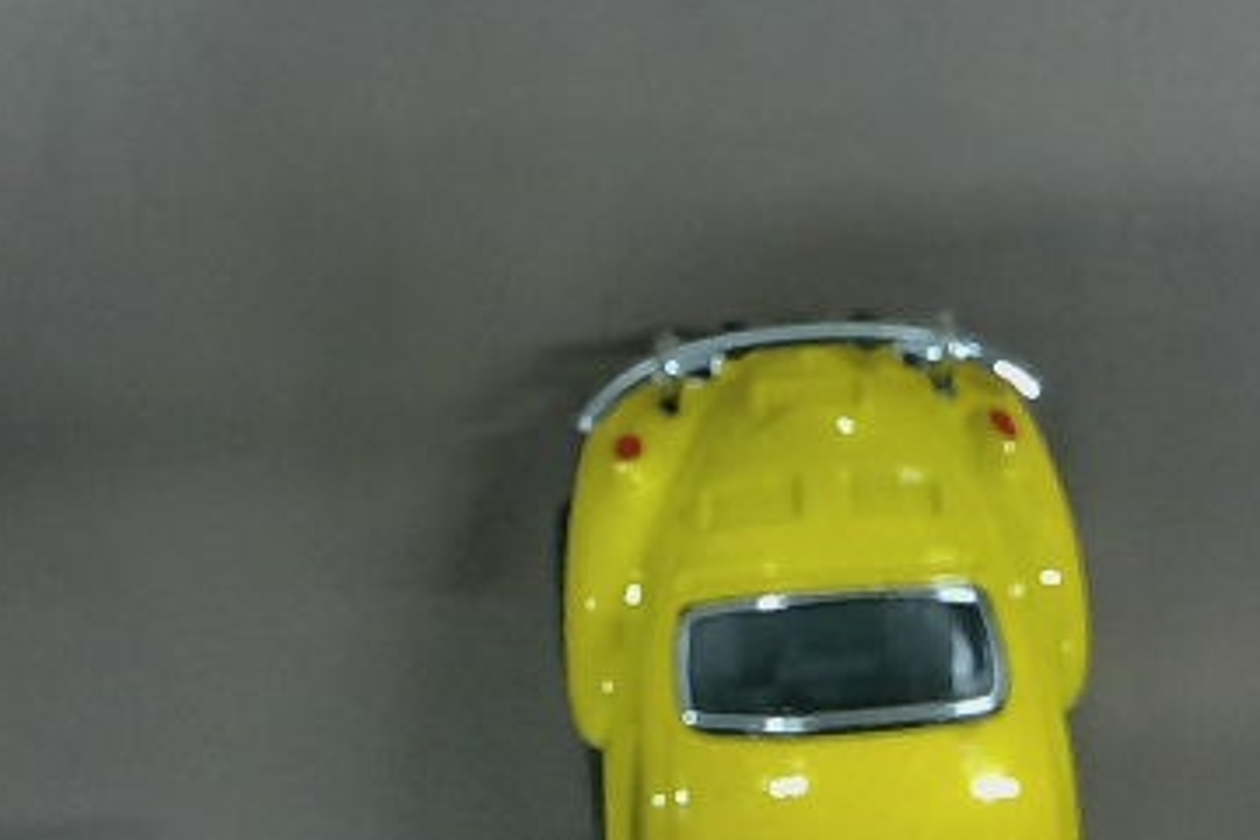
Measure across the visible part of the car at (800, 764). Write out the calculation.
Actual size ≈ 4.0 cm
Endpoints: (599, 770), (1075, 758)
Apparent size = √((1075 − 599)² + (770 − 758)²) = 476 px
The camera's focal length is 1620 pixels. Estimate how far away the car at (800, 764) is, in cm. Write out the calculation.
Distance from the camera = focal length × actual size / apparent size = 1620 × 4.0 / 476 = 13.6 cm
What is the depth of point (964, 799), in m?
0.130
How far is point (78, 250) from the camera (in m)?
0.155
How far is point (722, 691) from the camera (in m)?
0.132
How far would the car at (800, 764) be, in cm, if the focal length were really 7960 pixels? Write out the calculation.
Distance from the camera = focal length × actual size / apparent size = 7960 × 4.0 / 476 = 66.9 cm
